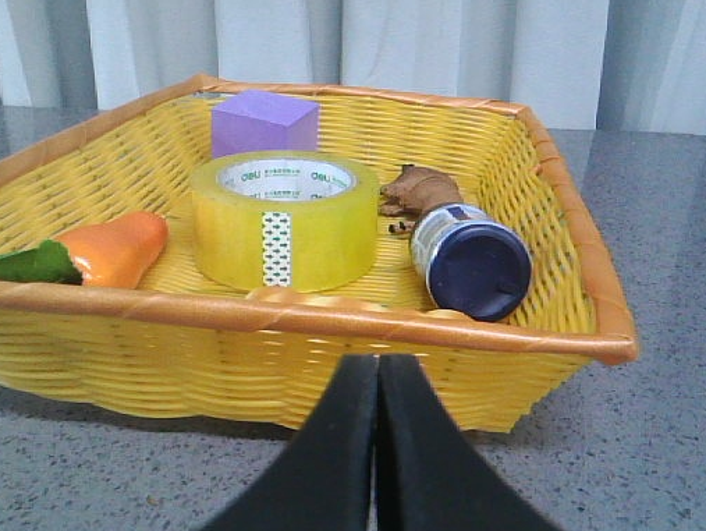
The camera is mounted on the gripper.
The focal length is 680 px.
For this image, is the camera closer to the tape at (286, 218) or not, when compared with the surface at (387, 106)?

Yes

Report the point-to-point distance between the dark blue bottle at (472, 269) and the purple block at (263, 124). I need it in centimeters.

About 22.5 cm

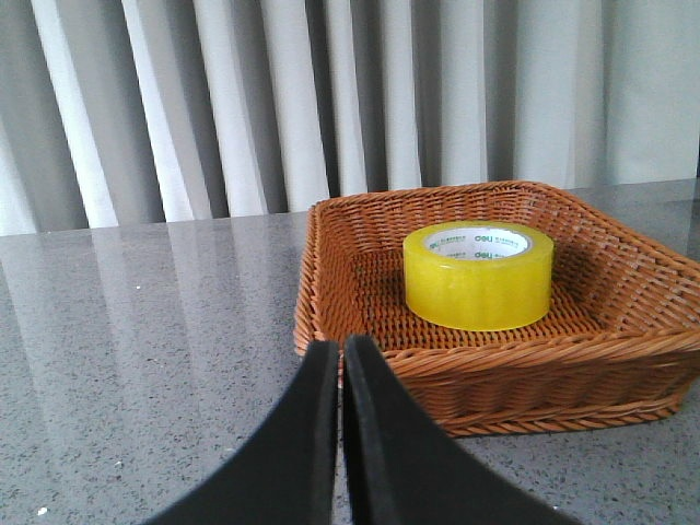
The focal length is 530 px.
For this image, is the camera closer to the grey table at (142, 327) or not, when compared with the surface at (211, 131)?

Yes

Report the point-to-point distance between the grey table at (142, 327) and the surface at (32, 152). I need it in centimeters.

About 45.9 cm

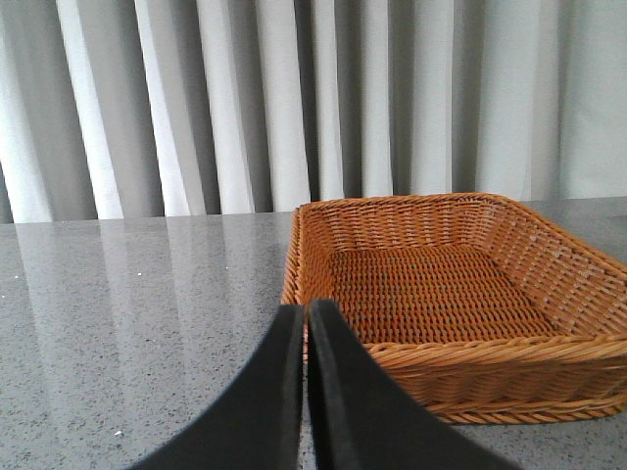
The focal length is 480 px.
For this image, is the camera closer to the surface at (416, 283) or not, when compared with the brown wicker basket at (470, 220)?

Yes

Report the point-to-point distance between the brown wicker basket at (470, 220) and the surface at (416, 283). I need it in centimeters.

About 13.8 cm

